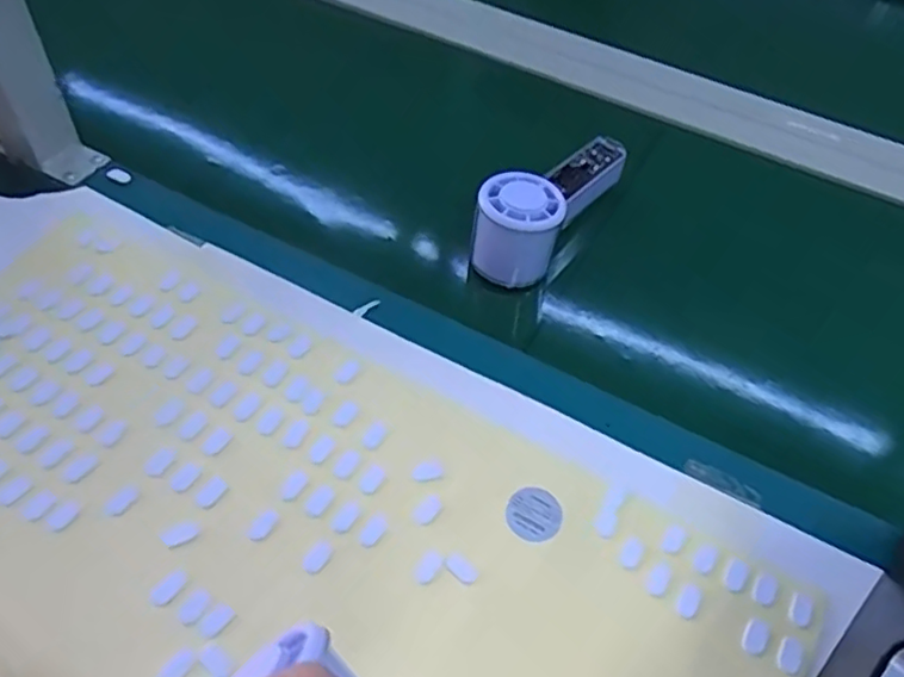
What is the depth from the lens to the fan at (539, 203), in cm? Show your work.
Edge pixels: (601, 136), (489, 282)
True size parallel to the image plane ≈ 13.2 cm
Size in the image = √((601 − 489)² + (282 − 136)²) = 184 px
Focal length ≈ 730 px
Distance from the camera = focal length × true size / size in the image = 730 × 13.2 / 184 = 52.4 cm
